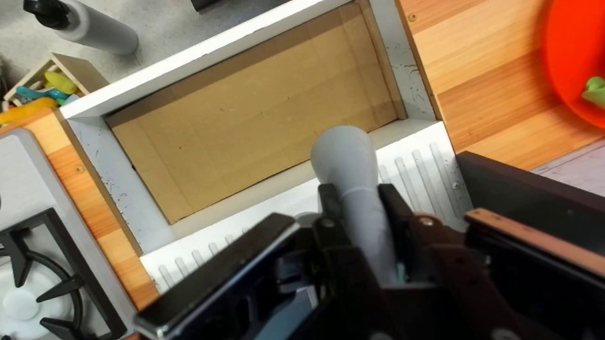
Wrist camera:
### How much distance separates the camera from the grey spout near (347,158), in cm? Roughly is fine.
18 cm.

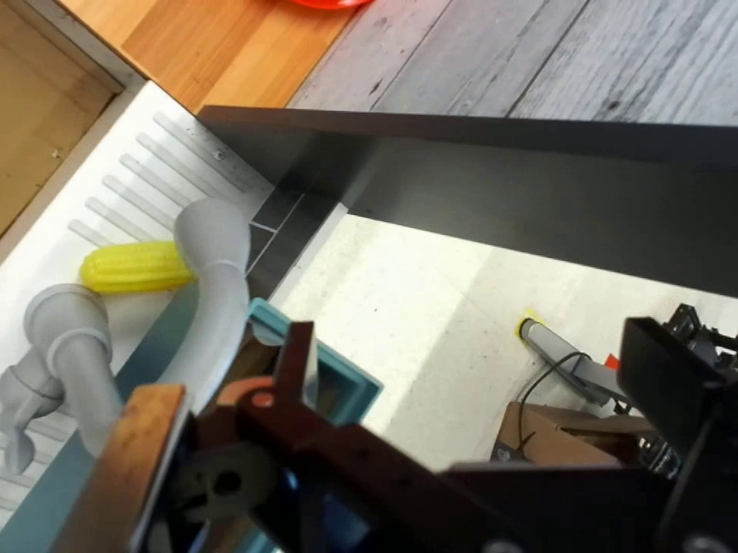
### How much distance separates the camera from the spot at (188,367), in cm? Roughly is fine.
22 cm.

